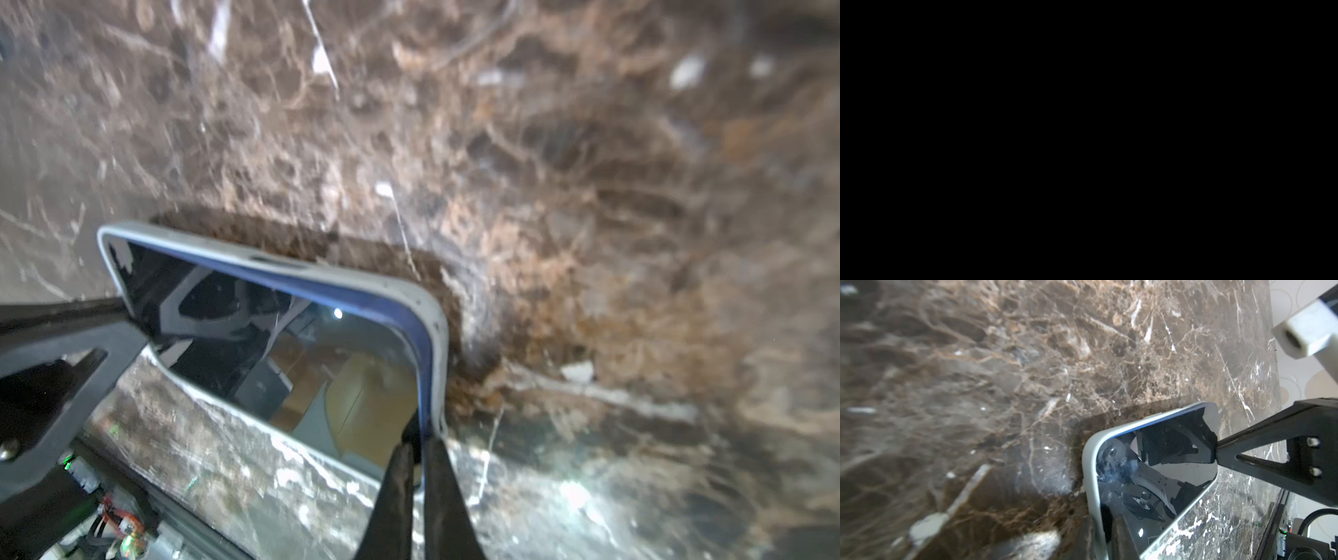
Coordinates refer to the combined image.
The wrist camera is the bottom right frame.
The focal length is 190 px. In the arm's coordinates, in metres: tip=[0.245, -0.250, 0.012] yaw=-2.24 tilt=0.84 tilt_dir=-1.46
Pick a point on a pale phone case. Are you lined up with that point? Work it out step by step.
Pale phone case: at (1088, 464)
Going straight down, the gripper lands at: (1101, 527)
Error right in the image ≈ -0.009 m
Error up in the image ≈ 0.030 m
Image right, in the arm's axes = (cos(yaw), sin(yaw)) = (cos(-2.24), sin(-2.24)) = (-0.620, -0.784)
Image up, in the arm's axes = (-sin(yaw), cos(yaw)) = (0.784, -0.620)
Move = error right × image right + error up × image up = -0.009 × (-0.620, -0.784) + 0.030 × (0.784, -0.620) = (0.029, -0.012) m
New position = tip + move = (0.245, -0.250) + (0.029, -0.012) = (0.274, -0.262) m
Length of the move = √(0.029² + (-0.012)²) = 0.031 m
Lined up (within 0.02 m)? 0.031 ≥ 0.02, so no
